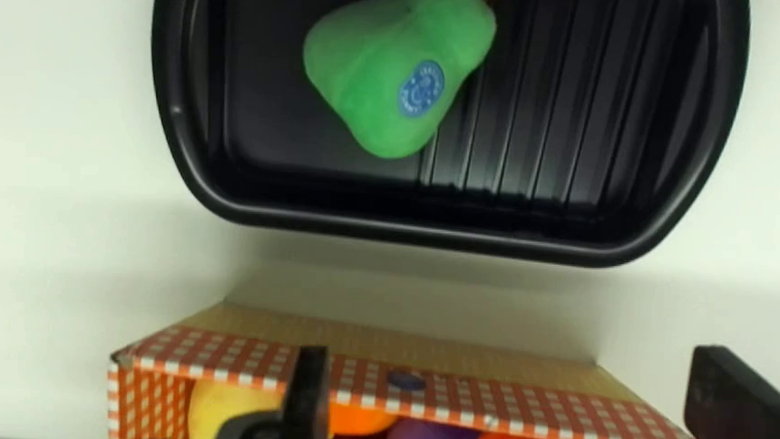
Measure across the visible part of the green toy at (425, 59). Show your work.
True span: about 7.8 cm
Edge pixels: (327, 102), (494, 30)
Span in pixels = sqrt((494 - 327)^2 + (102 - 30)^2) = 182 px
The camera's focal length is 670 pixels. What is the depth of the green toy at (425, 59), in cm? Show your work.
Depth = focal length * true span / span in pixels = 670 * 7.8 / 182 = 28.7 cm
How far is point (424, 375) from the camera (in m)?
0.31
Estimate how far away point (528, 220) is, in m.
0.34
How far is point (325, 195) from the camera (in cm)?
33.8
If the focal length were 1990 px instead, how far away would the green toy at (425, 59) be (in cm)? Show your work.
Depth = focal length * true span / span in pixels = 1990 * 7.8 / 182 = 85.3 cm
